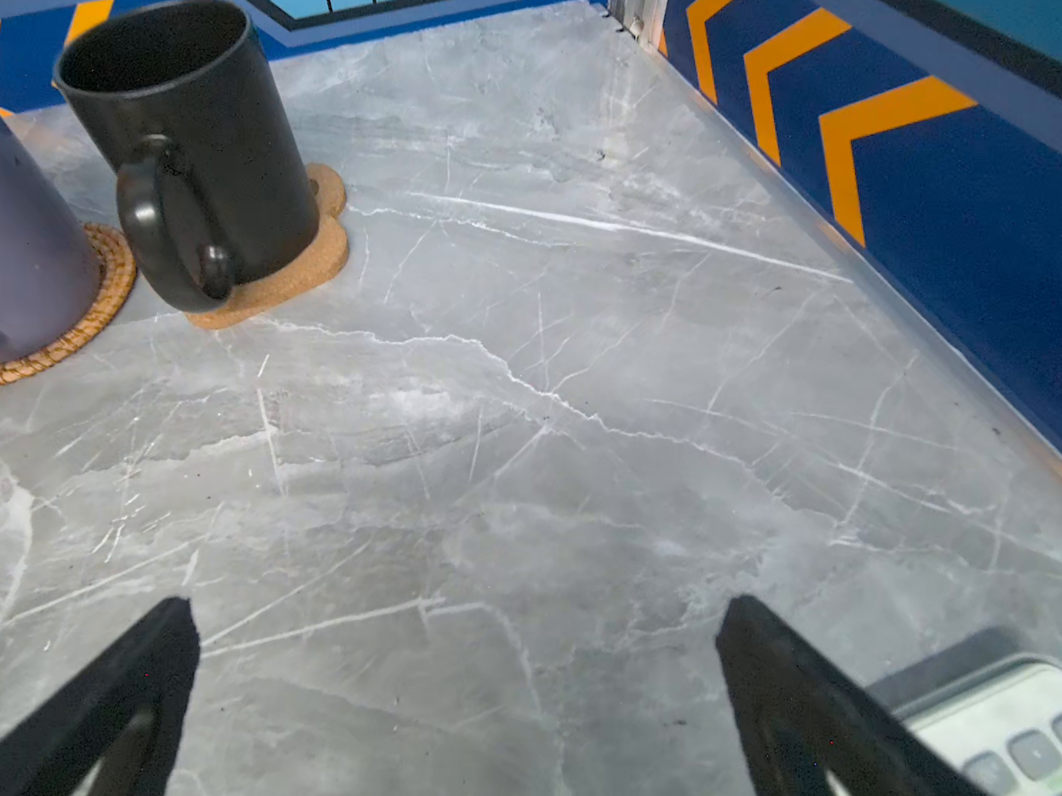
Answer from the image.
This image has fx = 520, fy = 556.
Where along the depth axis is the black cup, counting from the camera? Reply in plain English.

The depth is 196 mm.

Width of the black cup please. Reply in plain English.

Around 76 mm, I'd say.

